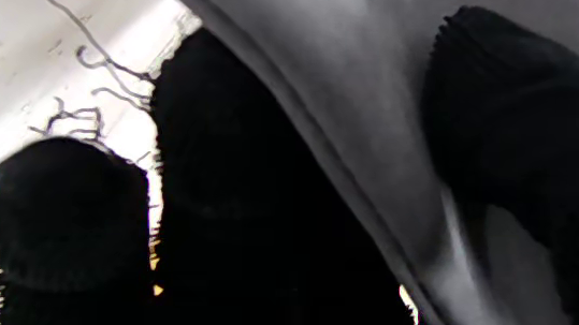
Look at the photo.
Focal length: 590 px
Seen from the camera, the point at column 444, row 301 lies at a depth of 3.6 inches.
Seen from the camera, the point at column 285, row 83 lies at a depth of 3.4 inches.
Seen from the camera, the point at column 115, row 137 lies at a depth of 12.1 inches.
Seen from the camera, the point at column 375, row 173 lies at a depth of 3.5 inches.
Seen from the camera, the point at column 81, row 28 lies at a depth of 8.5 inches.
Seen from the camera, the point at column 73, row 55 lies at a depth of 8.8 inches.
